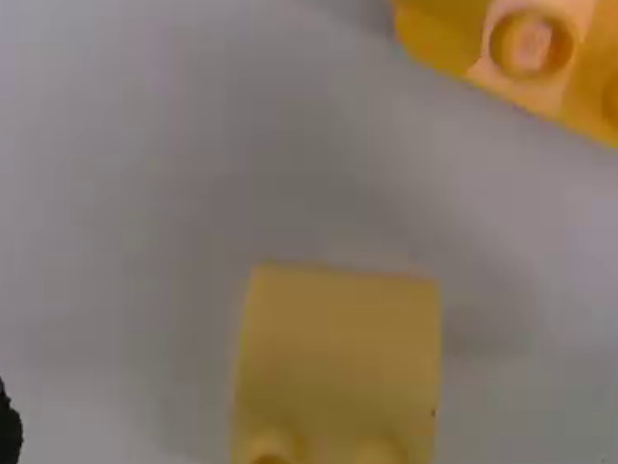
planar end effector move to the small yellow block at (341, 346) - Right 0.1 in, then up 0.4 in
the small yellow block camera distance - 3.7 in
